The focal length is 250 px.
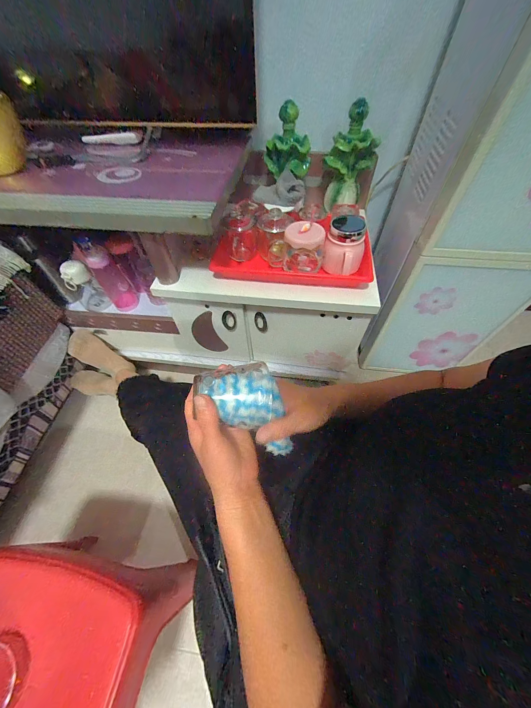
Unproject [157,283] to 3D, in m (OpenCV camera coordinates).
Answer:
(-0.260, -0.170, 0.607)

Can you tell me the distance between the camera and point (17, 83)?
0.576m

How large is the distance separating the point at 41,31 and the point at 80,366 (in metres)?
0.777

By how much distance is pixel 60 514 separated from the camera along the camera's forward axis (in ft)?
2.235

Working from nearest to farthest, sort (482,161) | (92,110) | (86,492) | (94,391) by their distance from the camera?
(482,161)
(92,110)
(86,492)
(94,391)

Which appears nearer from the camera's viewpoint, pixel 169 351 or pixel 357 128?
pixel 357 128

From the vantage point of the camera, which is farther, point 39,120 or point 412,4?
point 39,120

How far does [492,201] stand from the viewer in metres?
0.451

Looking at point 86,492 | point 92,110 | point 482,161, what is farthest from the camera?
point 86,492

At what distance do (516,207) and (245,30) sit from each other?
21.24 inches

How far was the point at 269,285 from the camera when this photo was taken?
608 millimetres

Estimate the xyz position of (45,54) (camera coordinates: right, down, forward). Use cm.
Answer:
(-46.4, -63.2, 53.4)

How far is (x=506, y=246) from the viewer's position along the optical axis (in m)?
0.508

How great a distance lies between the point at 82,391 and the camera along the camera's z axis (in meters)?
0.853

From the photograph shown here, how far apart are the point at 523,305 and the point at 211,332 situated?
80.4 cm

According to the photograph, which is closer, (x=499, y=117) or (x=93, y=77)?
(x=499, y=117)

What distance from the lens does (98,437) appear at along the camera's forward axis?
2.735ft

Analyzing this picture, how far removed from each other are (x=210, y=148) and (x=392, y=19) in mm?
440

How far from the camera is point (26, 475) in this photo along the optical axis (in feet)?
2.264

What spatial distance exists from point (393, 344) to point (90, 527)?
3.406 ft

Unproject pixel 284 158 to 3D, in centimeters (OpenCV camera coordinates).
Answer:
(4.9, -49.4, 64.1)

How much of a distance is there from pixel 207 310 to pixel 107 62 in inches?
21.46

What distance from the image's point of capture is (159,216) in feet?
1.497
